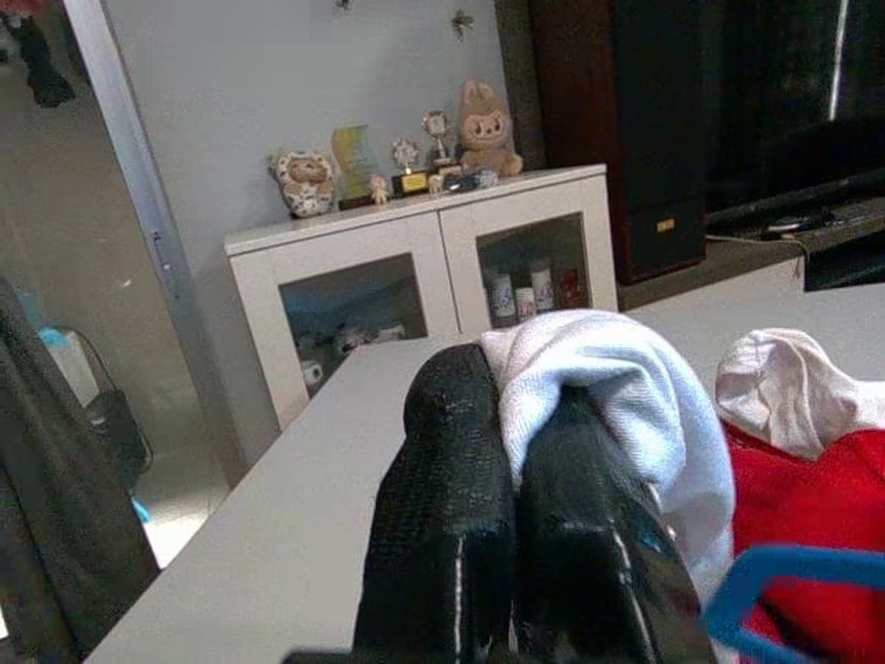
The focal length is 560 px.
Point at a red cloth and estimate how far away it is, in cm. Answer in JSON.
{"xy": [824, 501], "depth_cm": 25.6}
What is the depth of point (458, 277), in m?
1.080
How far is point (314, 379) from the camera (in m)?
1.045
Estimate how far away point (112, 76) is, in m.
1.171
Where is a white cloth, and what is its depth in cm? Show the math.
Position in the image: (781, 390)
Endpoints: (772, 443), (827, 355)
Size in the image = sqrt((827 - 772)**2 + (443 - 355)**2) = 104 px
Actual size ~ 6.8 cm
Distance = focal length * actual size / size in the image = 560 * 6.8 / 104 = 36.6 cm
